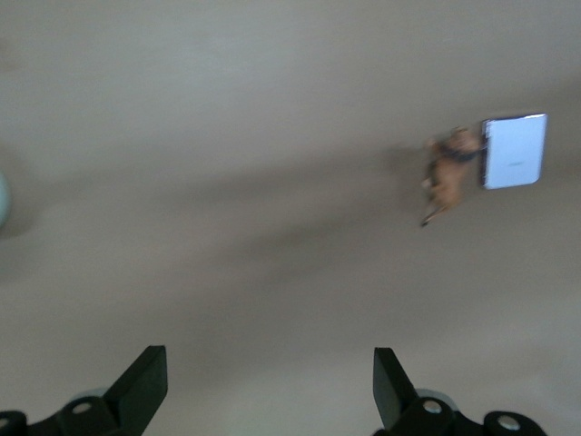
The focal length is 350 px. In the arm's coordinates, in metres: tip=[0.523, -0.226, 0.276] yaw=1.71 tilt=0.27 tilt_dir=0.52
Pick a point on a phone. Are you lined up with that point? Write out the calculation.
Phone: pixel (513, 141)
Where the gripper would land: (259, 197)
Gap right in the image ≈ 0.311 m
Gap up in the image ≈ 0.058 m
Image right, in the arm's axes = (cos(yaw), sin(yaw)) = (cos(1.71), sin(1.71)) = (-0.139, 0.990)
Image up, in the arm's axes = (-sin(yaw), cos(yaw)) = (-0.990, -0.139)
Move = gap right × image right + gap up × image up = 0.311 × (-0.139, 0.990) + 0.058 × (-0.990, -0.139) = (-0.101, 0.300) m
Goal = tip + move = (0.523, -0.226) + (-0.101, 0.300) = (0.422, 0.074) m
Distance to move = √((-0.101)² + 0.300²) = 0.317 m
Lined up (within 0.02 m)? 0.317 ≥ 0.02, so no
